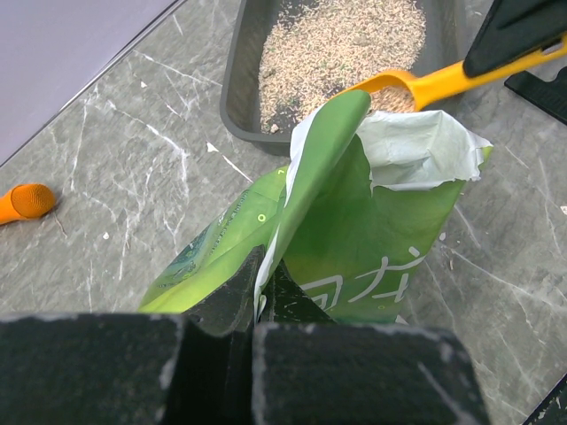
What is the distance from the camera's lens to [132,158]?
1.602 ft

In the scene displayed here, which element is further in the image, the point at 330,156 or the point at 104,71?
the point at 104,71

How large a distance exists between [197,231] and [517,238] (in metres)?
0.328

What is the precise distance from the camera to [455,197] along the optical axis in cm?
17.3

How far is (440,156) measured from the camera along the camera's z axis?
0.197 m

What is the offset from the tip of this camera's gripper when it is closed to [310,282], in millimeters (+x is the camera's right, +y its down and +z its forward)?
(19, 14, 16)

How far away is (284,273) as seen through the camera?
0.113 metres

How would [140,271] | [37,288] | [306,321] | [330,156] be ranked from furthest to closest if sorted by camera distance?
[37,288] → [140,271] → [330,156] → [306,321]

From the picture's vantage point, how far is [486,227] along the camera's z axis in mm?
320

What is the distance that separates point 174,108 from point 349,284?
1.393 ft

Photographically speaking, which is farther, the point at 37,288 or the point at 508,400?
the point at 37,288

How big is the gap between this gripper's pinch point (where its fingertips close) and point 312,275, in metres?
0.027

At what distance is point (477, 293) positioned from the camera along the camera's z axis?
11.87 inches

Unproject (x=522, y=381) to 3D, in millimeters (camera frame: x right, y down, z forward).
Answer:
(189, 131, 270)

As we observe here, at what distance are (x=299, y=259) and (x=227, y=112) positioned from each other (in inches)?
10.83

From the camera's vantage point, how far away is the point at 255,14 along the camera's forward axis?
1.570 ft

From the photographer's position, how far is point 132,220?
0.445 metres

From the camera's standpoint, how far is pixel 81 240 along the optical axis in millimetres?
457

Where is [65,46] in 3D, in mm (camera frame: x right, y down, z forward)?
(-355, -275, 560)

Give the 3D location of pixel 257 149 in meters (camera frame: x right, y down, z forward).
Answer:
(-0.031, -0.082, 0.432)

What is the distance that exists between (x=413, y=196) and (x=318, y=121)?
0.236 feet

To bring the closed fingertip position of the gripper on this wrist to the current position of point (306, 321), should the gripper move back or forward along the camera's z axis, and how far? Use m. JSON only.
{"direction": "back", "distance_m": 0.073}

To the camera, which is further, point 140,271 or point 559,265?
point 140,271

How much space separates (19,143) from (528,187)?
732 millimetres

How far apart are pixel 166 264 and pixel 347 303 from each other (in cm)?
27.7

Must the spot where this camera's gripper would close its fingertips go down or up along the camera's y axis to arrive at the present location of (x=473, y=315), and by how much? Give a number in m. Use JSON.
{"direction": "down", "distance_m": 0.069}

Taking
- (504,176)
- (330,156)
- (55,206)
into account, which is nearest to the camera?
(330,156)
